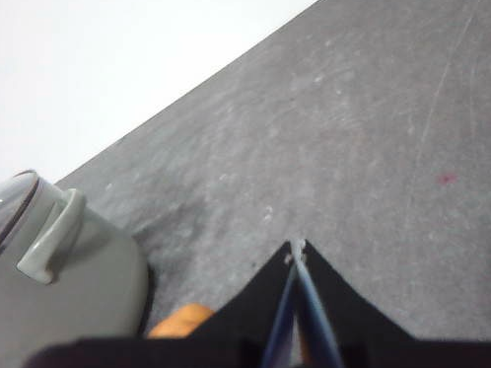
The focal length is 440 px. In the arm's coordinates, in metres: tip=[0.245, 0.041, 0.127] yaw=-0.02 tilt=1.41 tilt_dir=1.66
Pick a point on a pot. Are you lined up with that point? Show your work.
Pot: pixel (53, 286)
Spot straight below the gripper: below the image
Gap right in the image ≈ -0.216 m
Gap up in the image ≈ 0.116 m
Image right, in the arm's axes = (cos(yaw), sin(yaw)) = (cos(-0.02), sin(-0.02)) = (1.000, -0.020)
Image up, in the arm's axes = (-sin(yaw), cos(yaw)) = (0.020, 1.000)
Move = gap right × image right + gap up × image up = -0.216 × (1.000, -0.020) + 0.116 × (0.020, 1.000) = (-0.214, 0.120) m
New position = tip + move = (0.245, 0.041) + (-0.214, 0.120) = (0.031, 0.161) m
Distance to move = √((-0.214)² + 0.120²) = 0.245 m
Lined up (within 0.02 m)? 0.245 ≥ 0.02, so no
